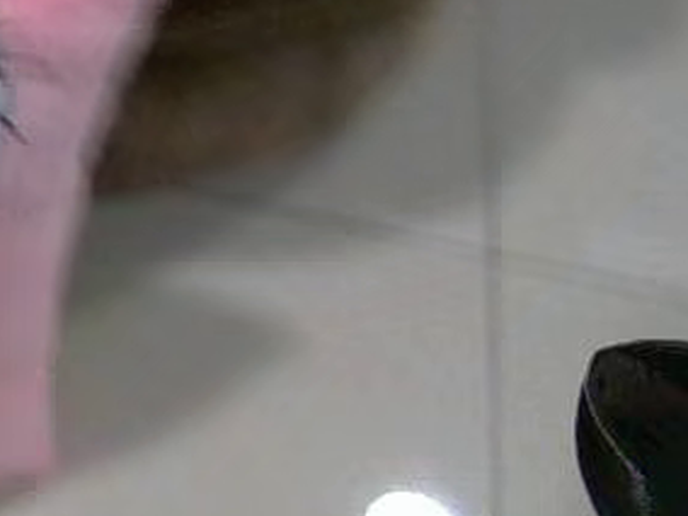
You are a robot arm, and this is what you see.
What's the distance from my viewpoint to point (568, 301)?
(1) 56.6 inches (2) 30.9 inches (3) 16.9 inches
(2) 30.9 inches
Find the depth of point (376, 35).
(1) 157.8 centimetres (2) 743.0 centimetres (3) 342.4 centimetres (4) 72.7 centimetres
(4) 72.7 centimetres
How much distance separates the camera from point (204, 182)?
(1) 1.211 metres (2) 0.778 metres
(2) 0.778 metres
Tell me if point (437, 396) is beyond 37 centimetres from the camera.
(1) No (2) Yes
(2) Yes
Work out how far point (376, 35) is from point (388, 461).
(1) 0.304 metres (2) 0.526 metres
(1) 0.304 metres
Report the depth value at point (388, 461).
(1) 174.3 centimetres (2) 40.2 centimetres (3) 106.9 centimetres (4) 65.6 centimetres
(4) 65.6 centimetres
